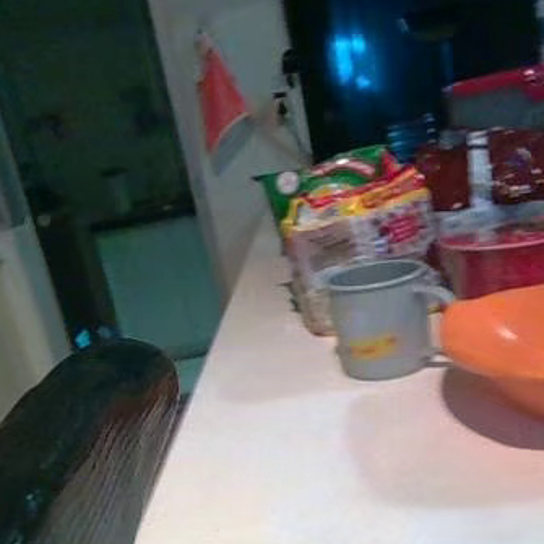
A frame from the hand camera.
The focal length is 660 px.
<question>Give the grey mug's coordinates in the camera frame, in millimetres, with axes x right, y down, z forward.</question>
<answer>(35, 0, 500)</answer>
